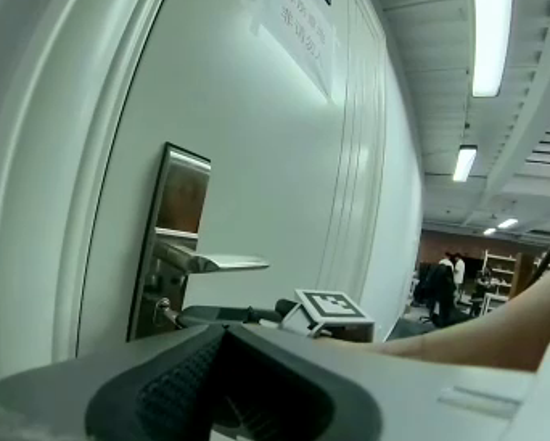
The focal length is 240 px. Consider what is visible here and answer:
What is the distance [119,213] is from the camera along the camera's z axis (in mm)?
220

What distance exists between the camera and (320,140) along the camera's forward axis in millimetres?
566

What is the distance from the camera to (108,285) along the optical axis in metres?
0.221

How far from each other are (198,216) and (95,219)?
0.407 ft

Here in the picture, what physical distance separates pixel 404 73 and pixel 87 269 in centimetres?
224.7

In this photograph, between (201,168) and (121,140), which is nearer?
(121,140)

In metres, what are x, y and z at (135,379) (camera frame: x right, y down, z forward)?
(-0.037, 0.048, 0.057)

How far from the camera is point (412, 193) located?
218.7cm

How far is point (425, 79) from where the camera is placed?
168.7 centimetres

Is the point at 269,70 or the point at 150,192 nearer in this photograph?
the point at 150,192

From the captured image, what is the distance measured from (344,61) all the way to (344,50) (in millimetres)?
40

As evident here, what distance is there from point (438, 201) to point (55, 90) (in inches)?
188.58

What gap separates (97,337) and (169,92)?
0.303m

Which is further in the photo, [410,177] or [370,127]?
[410,177]

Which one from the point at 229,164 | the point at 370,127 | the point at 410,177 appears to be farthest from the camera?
the point at 410,177

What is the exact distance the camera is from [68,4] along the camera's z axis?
110mm

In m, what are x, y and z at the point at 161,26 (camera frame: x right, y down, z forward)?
(-0.122, -0.231, 0.212)

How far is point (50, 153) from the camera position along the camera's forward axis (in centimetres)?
14.0

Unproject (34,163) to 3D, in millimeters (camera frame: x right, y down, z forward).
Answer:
(-187, -43, 129)

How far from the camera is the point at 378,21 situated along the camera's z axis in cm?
91.1

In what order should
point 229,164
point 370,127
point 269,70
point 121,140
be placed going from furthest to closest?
1. point 370,127
2. point 269,70
3. point 229,164
4. point 121,140

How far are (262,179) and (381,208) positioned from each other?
0.882 m

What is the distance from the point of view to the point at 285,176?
468 mm
